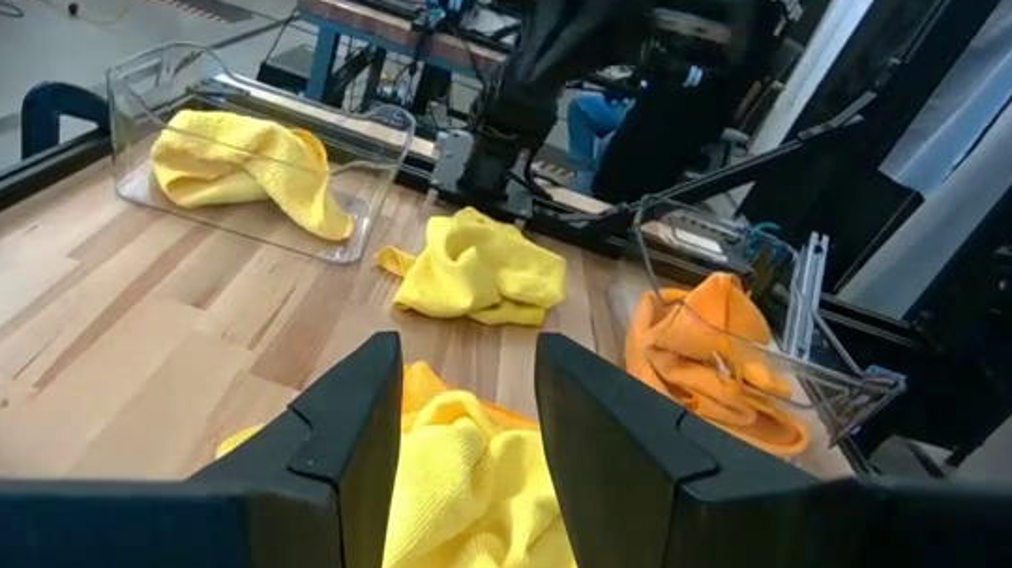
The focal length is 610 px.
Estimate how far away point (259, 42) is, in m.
4.086
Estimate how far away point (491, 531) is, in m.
0.285
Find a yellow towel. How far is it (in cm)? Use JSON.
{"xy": [231, 158], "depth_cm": 50.7}
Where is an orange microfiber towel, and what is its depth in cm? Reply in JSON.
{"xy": [698, 330], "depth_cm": 45.5}
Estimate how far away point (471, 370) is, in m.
0.476
